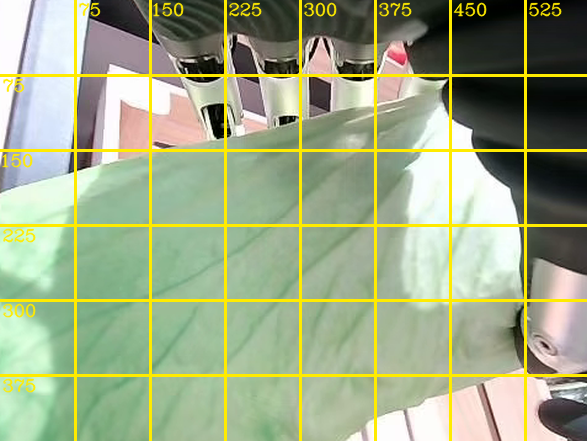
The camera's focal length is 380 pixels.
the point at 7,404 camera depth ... 0.109 m
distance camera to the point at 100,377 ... 0.113 m
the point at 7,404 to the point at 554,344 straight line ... 0.145 m
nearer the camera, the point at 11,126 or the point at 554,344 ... the point at 554,344
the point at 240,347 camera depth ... 0.118 m
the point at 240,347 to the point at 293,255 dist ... 0.034 m
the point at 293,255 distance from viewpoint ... 0.131 m
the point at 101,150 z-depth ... 0.264 m
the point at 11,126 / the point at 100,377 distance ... 0.173 m
